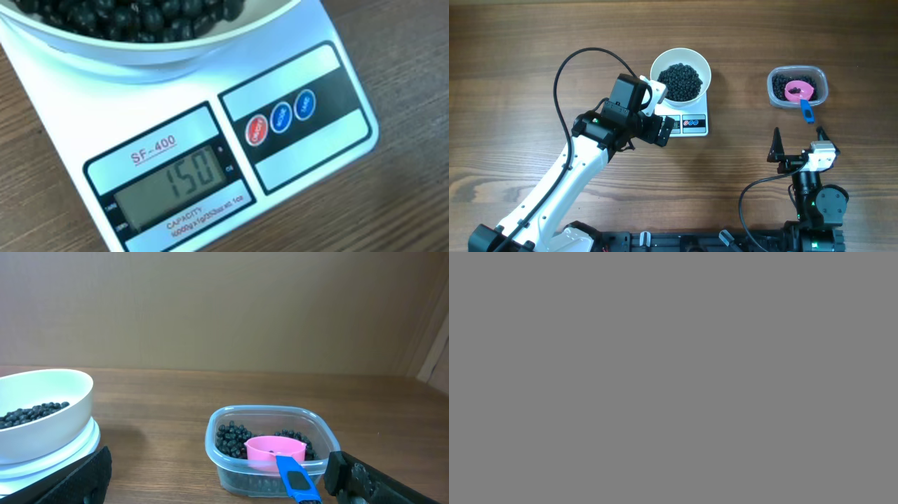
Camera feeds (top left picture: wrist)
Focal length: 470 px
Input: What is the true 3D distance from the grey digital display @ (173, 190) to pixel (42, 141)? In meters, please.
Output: Estimated: 0.071 m.
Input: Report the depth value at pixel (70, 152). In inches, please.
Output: 8.2 in from the camera.
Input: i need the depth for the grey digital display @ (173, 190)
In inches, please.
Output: Around 8.7 in.
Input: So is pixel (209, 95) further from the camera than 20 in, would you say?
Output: no
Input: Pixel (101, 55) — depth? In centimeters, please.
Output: I'd say 15.5 cm.
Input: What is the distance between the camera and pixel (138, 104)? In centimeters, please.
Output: The depth is 22.0 cm.
